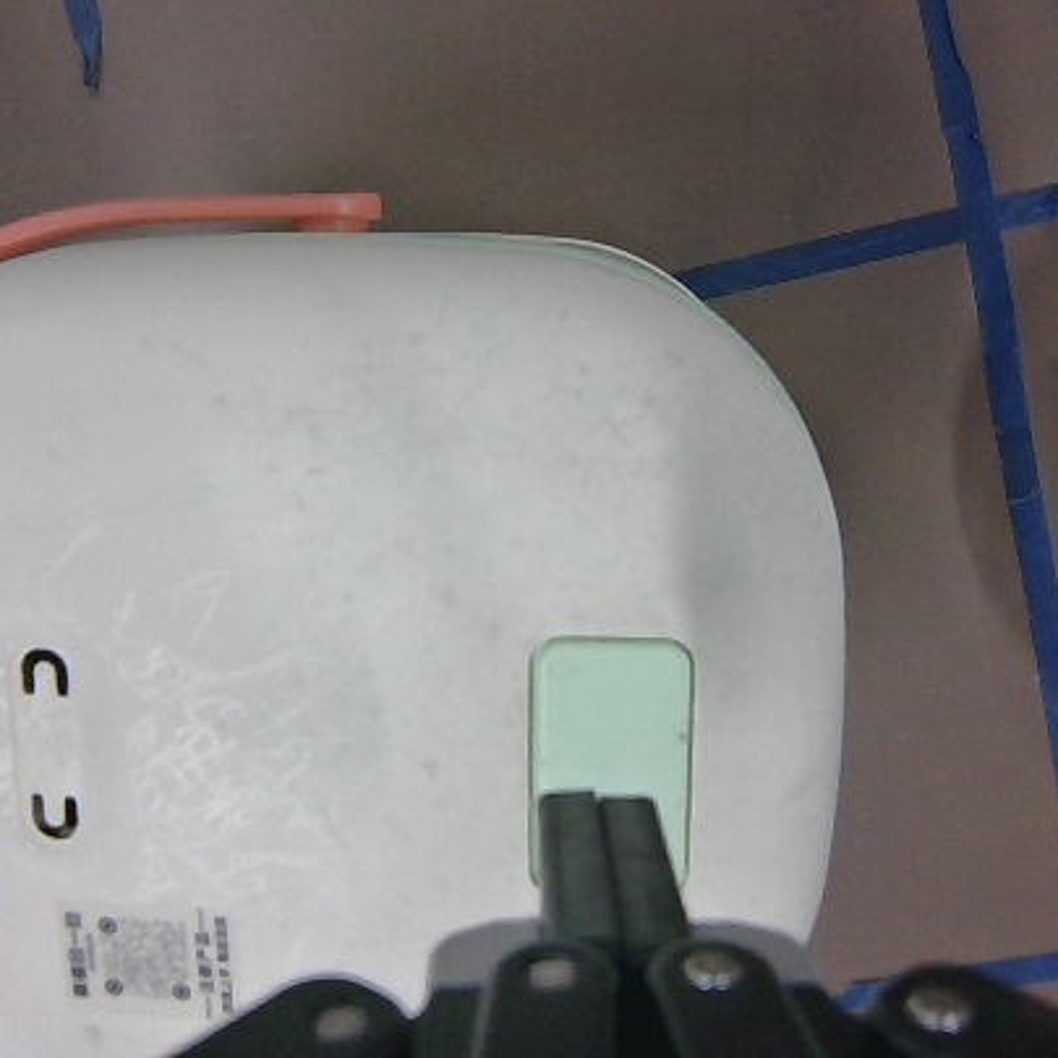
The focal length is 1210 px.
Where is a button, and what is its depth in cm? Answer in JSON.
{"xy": [612, 711], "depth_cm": 19.2}
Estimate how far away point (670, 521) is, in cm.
18.8
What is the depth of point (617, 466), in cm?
18.7
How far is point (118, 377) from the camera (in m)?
0.192
